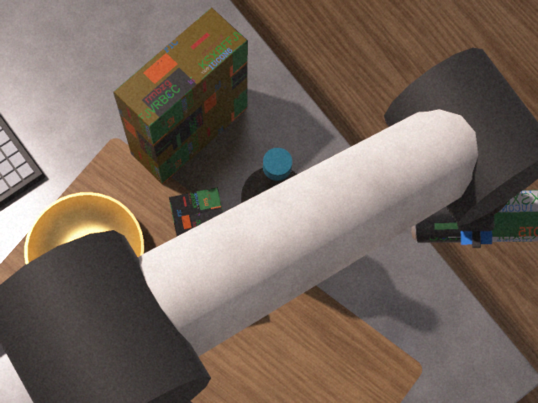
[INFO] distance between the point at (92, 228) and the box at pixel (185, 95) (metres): 0.25
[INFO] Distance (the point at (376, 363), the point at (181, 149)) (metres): 0.36
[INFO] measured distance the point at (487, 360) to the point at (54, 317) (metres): 0.82
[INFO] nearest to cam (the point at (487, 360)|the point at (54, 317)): point at (54, 317)
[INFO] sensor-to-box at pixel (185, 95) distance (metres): 1.21
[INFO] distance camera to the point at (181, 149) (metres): 1.34
